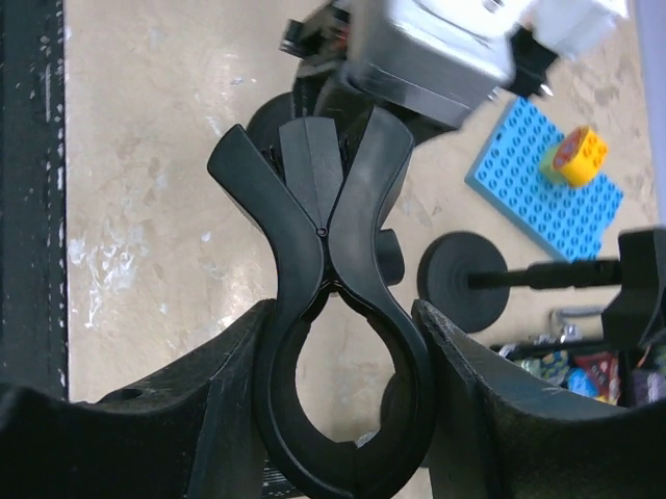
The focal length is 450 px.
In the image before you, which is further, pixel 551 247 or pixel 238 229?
pixel 551 247

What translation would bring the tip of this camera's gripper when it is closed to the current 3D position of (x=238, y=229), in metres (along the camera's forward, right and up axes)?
(0.266, -0.089, 0.046)

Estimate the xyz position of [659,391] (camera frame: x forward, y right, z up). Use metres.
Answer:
(0.508, 0.383, -0.167)

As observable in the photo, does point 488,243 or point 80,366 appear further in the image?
point 488,243

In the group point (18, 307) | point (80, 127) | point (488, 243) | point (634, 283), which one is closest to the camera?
point (634, 283)

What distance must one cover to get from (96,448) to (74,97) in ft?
1.359

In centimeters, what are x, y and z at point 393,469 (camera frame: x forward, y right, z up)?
(10.7, 1.5, -5.3)

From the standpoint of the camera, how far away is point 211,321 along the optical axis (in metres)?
0.398

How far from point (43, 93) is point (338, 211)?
36.4cm

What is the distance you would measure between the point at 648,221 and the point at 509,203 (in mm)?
253

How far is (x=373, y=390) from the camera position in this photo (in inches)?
17.28

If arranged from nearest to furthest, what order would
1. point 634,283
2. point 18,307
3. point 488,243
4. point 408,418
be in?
1. point 408,418
2. point 634,283
3. point 18,307
4. point 488,243

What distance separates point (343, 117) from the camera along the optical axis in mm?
197

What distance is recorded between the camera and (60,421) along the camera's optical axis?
1.57 inches

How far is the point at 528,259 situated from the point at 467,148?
14.7cm

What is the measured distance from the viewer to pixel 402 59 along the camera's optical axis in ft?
0.416

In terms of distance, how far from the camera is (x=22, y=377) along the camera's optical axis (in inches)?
13.59

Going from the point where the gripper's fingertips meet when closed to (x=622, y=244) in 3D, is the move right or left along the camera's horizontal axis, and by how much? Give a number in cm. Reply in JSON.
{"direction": "right", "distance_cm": 18.8}

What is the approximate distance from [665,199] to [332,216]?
0.674 meters

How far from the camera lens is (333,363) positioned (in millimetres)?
429

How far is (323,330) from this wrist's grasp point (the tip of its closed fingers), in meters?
0.286

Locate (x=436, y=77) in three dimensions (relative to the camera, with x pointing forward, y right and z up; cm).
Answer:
(13.0, 3.0, 5.0)

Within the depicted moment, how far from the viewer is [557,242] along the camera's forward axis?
509mm

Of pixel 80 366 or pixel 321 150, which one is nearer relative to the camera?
pixel 321 150

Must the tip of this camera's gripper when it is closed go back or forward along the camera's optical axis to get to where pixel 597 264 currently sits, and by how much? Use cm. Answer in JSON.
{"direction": "forward", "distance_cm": 16.7}

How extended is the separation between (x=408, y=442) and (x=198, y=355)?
54 mm

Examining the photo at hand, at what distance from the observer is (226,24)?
0.431 meters
